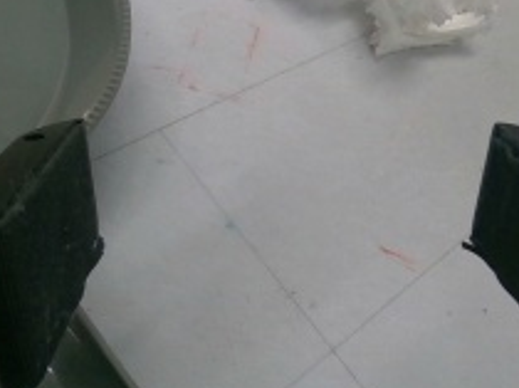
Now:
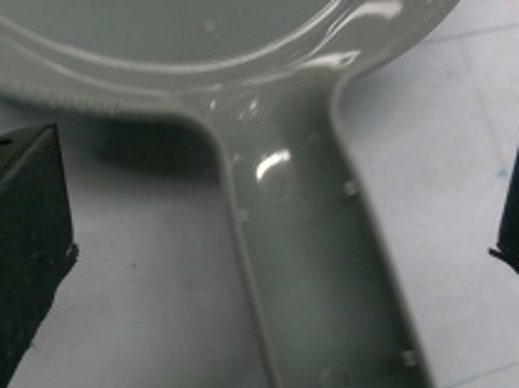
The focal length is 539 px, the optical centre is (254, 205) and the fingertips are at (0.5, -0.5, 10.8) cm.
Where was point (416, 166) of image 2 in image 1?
[150, 244]
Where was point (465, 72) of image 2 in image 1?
[173, 155]
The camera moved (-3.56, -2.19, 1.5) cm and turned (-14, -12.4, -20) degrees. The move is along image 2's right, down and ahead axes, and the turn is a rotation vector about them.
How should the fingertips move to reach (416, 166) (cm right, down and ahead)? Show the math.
Match in image 1: (150, 244)
Lens distortion: small
Without the rotation = (150, 244) rotated by (14, 12.4, 20) degrees = (281, 96)
Shift in x = 281 - 416 = -135 px
Pixels from centre = 281 - 254 = 27 px
Depth = (focal length * move right - pixels from centre * move ahead) / shift = (539 * (-3.56) - 27 * 1.5) / (-135) = (-1918.84 - 40.5) / (-135) = -1959.34 / (-135) = 14.5 cm
Right of the camera = (x - centre x) * depth / focal length = (416 - 254) * 14.5 / 539 = 4.4 cm
Down from the camera = (y - centre y) * depth / focal length = (166 - 205) * 14.5 / 539 = -1.0 cm
From the fingertips = (right, down, depth) - fingertips = (4.4, -1.0, 14.5) - (0.5, -0.5, 10.8) = (3.9, -0.5, 3.7) cm
Is that point where the fingertips would close? no
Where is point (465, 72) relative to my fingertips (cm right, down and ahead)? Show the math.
Match in image 1: (173, 155)
Lens distortion: small
Without the rotation = (173, 155) rotated by (14, 12.4, 20) degrees = (334, 13)
Shift in x = 334 - 465 = -131 px
Pixels from centre = 334 - 254 = 80 px
Depth = (focal length * move right - pixels from centre * move ahead) / shift = (539 * (-3.56) - 80 * 1.5) / (-131) = (-1918.84 - 120) / (-131) = -2038.84 / (-131) = 15.6 cm
Right of the camera = (x - centre x) * depth / focal length = (465 - 254) * 15.6 / 539 = 6.1 cm
Down from the camera = (y - centre y) * depth / focal length = (72 - 205) * 15.6 / 539 = -3.8 cm
From the fingertips = (right, down, depth) - fingertips = (6.1, -3.8, 15.6) - (0.5, -0.5, 10.8) = (5.6, -3.3, 4.8) cm
Is that point where the fingertips would close? no
